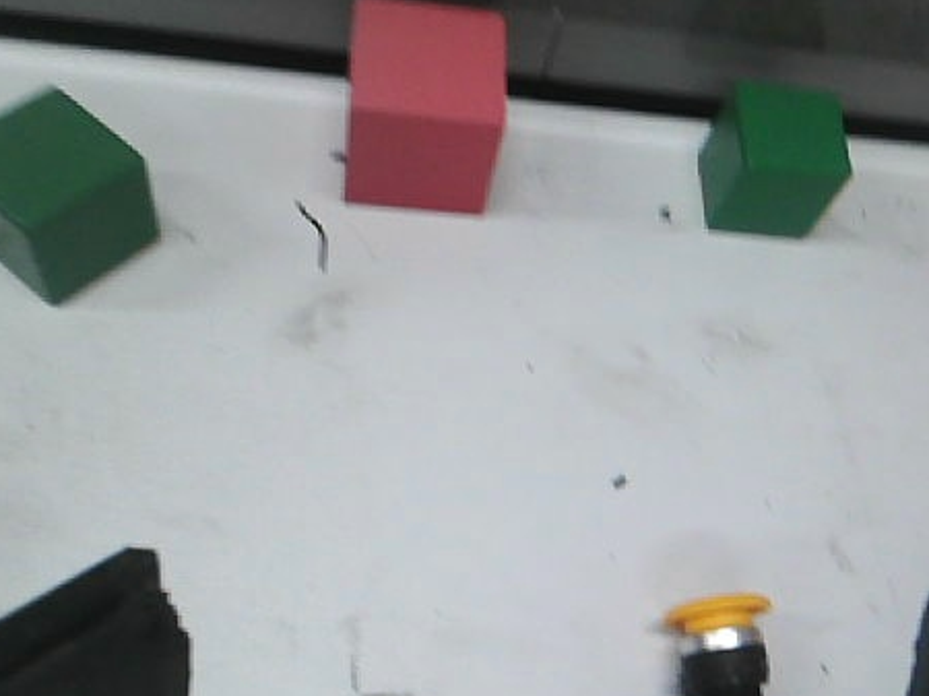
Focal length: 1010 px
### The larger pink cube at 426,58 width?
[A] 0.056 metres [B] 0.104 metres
[A] 0.056 metres

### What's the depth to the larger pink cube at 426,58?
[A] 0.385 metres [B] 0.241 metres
[A] 0.385 metres

